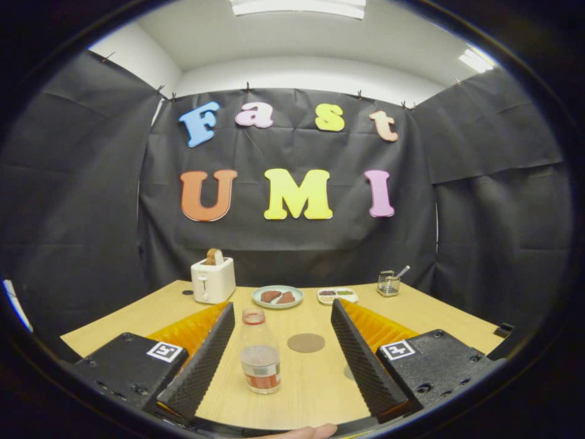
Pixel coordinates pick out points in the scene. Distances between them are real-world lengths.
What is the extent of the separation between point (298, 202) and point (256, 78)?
110.0cm

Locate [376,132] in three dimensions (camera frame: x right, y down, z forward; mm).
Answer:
(539, -638, 1073)

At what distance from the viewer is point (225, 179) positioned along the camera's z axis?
96.5cm

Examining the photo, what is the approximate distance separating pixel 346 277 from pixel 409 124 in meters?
1.28

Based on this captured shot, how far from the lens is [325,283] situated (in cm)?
93.4

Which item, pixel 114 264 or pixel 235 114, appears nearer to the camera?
pixel 114 264

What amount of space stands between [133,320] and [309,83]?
1.74 meters

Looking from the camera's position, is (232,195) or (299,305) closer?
(299,305)

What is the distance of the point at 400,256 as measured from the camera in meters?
0.98

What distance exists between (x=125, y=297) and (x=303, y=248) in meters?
0.96

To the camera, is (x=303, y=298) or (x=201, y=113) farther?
(x=201, y=113)

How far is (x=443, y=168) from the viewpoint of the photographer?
3.063ft

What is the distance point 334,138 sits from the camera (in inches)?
41.26

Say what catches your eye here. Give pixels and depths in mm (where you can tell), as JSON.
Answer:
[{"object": "wooden table", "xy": [452, 317]}, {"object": "wire basket", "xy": [389, 283]}, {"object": "plate", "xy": [277, 297], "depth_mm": 708}, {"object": "round brown coaster", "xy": [306, 342], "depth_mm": 411}, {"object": "bottle", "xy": [259, 353], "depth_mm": 214}, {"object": "small tray", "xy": [333, 293], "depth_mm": 735}]

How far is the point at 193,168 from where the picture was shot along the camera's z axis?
966mm

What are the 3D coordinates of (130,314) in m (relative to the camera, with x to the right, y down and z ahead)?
(-0.514, 0.346, 0.404)

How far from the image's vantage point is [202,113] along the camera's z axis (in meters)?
1.02

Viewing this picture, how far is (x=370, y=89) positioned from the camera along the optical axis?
113.4 cm
